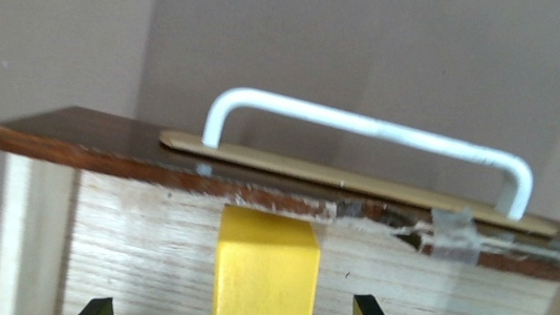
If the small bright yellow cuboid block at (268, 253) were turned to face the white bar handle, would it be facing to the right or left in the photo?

right

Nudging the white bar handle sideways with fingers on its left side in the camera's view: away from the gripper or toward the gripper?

away from the gripper

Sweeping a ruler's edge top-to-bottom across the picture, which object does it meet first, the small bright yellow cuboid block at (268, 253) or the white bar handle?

the white bar handle

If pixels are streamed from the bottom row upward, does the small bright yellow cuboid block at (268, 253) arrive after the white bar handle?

no

